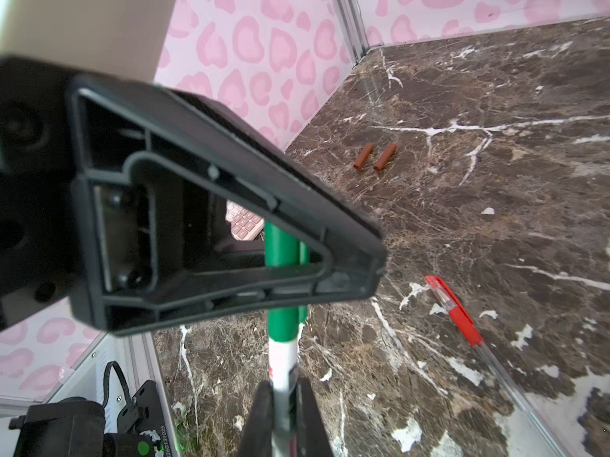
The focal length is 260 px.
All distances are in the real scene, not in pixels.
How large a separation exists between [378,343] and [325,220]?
0.778 ft

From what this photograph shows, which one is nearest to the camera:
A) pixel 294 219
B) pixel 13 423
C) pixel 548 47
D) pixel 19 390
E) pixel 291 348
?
pixel 294 219

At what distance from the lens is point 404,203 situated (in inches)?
13.18

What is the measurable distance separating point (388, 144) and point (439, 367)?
0.288 meters

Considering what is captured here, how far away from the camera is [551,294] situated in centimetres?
22.7

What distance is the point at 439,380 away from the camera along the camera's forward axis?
0.745 ft

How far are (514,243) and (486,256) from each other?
25 mm

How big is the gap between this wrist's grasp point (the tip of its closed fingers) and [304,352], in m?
0.214

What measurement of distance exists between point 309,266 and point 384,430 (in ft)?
0.738

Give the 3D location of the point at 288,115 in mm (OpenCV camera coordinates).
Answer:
(-42, -248, 604)

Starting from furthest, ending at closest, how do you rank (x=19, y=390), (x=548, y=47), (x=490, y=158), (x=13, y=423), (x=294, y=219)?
(x=19, y=390), (x=548, y=47), (x=490, y=158), (x=13, y=423), (x=294, y=219)

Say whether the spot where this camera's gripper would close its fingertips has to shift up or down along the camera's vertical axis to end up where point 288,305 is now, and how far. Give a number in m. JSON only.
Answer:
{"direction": "up", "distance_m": 0.031}

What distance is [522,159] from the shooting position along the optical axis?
0.297 meters

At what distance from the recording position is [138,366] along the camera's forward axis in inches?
15.71

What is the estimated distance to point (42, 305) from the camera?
2.51 inches

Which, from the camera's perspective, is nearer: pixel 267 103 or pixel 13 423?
pixel 13 423

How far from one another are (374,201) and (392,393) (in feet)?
0.692

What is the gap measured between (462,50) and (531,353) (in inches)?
16.87

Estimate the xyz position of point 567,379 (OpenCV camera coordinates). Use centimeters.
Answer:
(18.2, 9.9, 19.8)

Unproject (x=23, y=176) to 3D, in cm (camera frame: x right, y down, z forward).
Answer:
(-6.4, -1.1, 5.2)

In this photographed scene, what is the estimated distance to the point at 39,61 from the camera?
4.5cm

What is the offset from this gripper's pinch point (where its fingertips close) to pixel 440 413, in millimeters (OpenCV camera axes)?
(117, 88, 122)

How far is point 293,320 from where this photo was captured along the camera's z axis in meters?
0.089

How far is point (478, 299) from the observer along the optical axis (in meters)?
0.246

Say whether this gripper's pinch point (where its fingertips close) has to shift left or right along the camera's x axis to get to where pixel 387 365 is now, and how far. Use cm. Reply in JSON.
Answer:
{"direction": "right", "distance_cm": 8.6}

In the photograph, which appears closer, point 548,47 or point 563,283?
point 563,283
